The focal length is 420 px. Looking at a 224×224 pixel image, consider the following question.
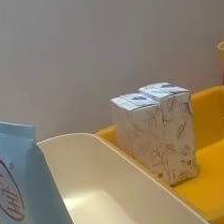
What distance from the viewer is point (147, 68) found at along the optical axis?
1.696 feet

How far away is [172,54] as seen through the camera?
52.5 centimetres

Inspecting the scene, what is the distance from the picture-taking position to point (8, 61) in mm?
460

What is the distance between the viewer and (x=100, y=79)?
19.65 inches

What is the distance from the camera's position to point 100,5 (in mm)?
483

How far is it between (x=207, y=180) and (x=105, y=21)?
0.689 feet

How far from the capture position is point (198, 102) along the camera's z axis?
516 millimetres

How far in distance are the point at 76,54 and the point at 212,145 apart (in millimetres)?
202

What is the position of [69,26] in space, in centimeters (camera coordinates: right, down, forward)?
(-4.6, -9.2, 47.6)

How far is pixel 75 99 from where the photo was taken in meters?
0.493

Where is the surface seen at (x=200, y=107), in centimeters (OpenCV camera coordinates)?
(10.8, -0.5, 51.8)

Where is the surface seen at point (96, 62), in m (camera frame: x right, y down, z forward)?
(-0.017, -0.055, 0.494)

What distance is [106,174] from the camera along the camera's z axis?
451 millimetres

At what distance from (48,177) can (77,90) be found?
288 mm

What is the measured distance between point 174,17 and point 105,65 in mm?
102

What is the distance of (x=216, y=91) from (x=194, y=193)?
146 millimetres

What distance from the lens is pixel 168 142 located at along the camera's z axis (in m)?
0.439

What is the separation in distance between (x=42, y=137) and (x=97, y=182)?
0.082 m
